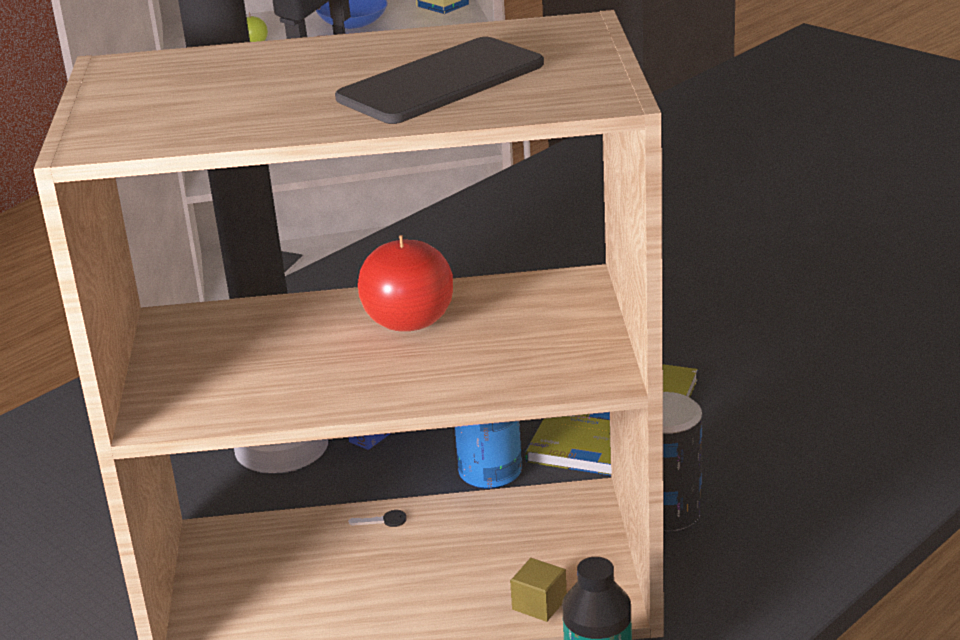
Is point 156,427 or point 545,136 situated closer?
point 545,136

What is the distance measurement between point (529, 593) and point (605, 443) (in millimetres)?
274

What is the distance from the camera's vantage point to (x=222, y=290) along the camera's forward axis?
330.3 cm

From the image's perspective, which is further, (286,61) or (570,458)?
(570,458)

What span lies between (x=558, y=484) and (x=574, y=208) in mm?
637

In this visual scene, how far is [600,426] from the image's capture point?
65.33 inches

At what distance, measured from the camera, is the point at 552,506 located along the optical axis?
1.550 metres

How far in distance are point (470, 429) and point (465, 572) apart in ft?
0.510

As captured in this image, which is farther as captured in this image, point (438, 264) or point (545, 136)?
point (438, 264)

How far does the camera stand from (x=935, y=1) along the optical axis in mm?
5310

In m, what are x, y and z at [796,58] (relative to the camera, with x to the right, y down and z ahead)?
(0.507, -0.419, 2.547)

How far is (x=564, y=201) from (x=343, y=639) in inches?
35.52

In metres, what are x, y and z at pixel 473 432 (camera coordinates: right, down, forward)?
(-0.006, 0.111, 1.563)

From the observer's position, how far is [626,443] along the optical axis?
1.437 meters

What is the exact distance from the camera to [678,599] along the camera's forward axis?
1.439m

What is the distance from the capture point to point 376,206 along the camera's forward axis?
11.435 feet

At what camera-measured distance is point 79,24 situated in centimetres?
264.2
